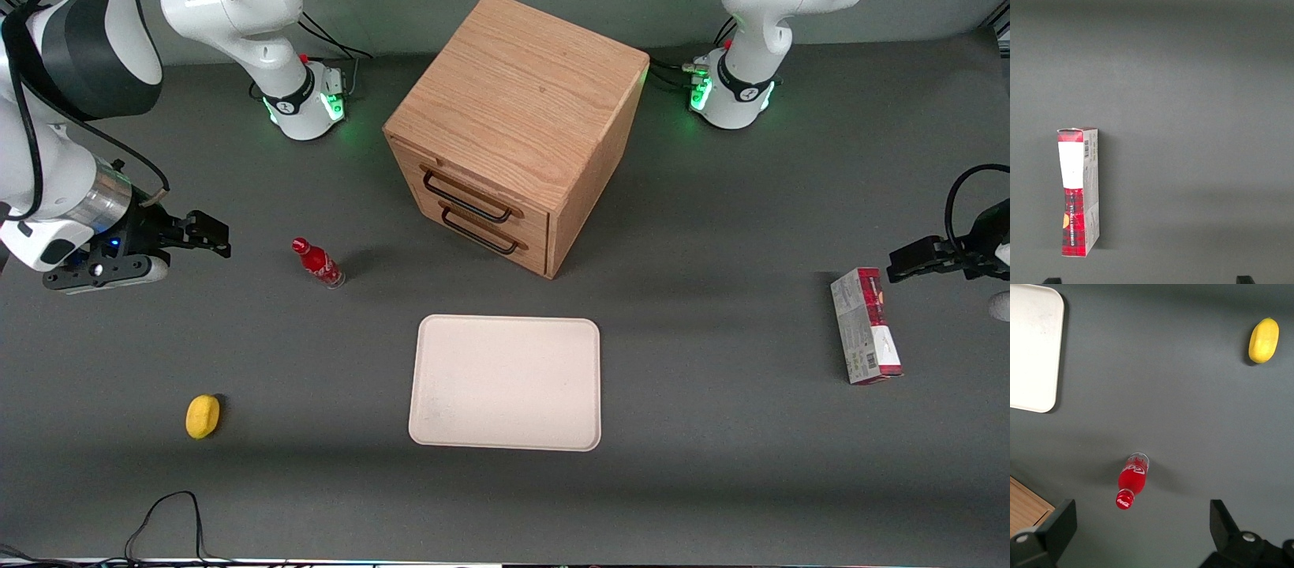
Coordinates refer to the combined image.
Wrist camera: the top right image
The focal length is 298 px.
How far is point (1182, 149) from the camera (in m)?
0.538
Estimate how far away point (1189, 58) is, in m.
0.502
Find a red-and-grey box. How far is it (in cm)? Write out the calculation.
Pixel: (1078, 193)
Opposite edges: (1077, 128), (1080, 256)
Size in the image = sqrt((1080 - 1077)^2 + (256 - 128)^2) = 128 px
True size ≈ 20.4 cm
Distance from the camera = focal length * true size / size in the image = 298 * 20.4 / 128 = 47.5 cm
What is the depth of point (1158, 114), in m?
0.523
